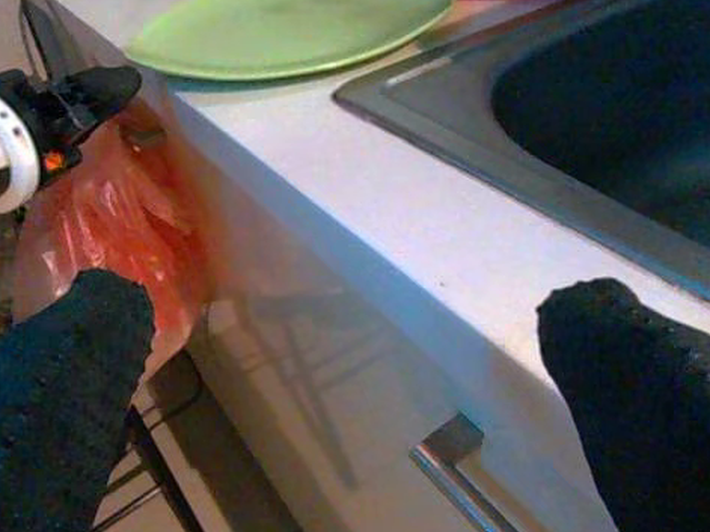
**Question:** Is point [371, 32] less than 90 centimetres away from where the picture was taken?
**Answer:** yes

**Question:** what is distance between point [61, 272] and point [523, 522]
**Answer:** Around 41.1 centimetres.

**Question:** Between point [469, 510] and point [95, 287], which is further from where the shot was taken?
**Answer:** Point [469, 510] is more distant.

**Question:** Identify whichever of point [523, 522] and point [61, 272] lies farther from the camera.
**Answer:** Point [61, 272] is further away.

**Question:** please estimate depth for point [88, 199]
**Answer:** I'd say 48.5 centimetres.

